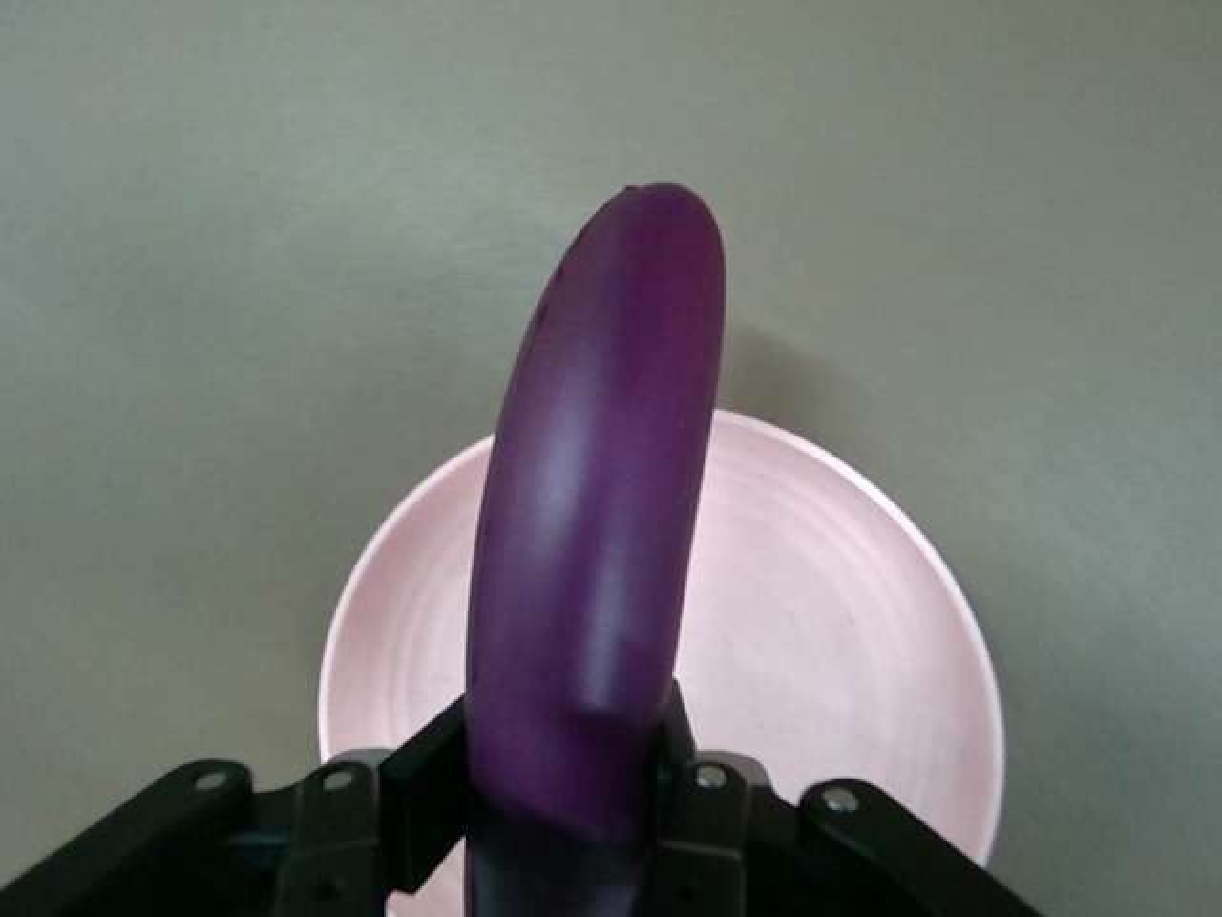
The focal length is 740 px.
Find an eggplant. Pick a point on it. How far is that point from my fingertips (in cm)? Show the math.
Where the fingertips would meet: pixel (570, 746), depth ≈ 16.4 cm
Eggplant: pixel (596, 469), depth ≈ 11.2 cm
Ahead = object depth - fingertip depth = 11.2 - 16.4 = -5.2 cm
Right of the fingertips ≈ 0.7 cm
Down from the fingertips ≈ -6.2 cm
Straight-line distance = √(ahead² + right² + down²) = √((-5.2)² + 0.7² + (-6.2)²) = 8.1 cm
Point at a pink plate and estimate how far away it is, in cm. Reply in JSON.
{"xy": [833, 658], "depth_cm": 22.5}
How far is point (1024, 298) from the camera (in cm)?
21.7
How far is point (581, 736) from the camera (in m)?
0.114
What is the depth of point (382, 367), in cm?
24.7
